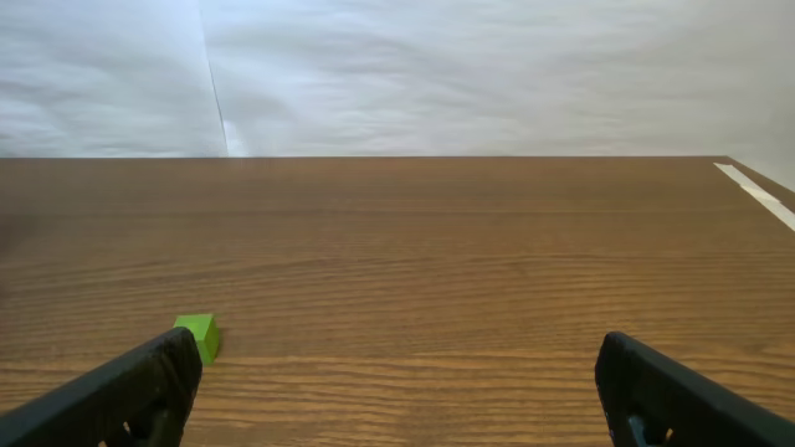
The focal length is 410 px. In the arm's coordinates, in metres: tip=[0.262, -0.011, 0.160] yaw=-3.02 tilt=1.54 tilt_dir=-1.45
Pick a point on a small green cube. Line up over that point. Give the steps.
Small green cube: pixel (200, 323)
Going straight down, the gripper lands: below the image
Error right in the image ≈ -0.147 m
Error up in the image ≈ 0.151 m
Image right, in the arm's axes = (cos(yaw), sin(yaw)) = (cos(-3.02), sin(-3.02)) = (-0.993, -0.121)
Image up, in the arm's axes = (-sin(yaw), cos(yaw)) = (0.121, -0.993)
Move = error right × image right + error up × image up = -0.147 × (-0.993, -0.121) + 0.151 × (0.121, -0.993) = (0.164, -0.132) m
Target = tip + move = (0.262, -0.011) + (0.164, -0.132) = (0.426, -0.143) m
Length of the move = √(0.164² + (-0.132)²) = 0.211 m
Lined up before moving (within 0.02 m)? 0.211 ≥ 0.02, so no
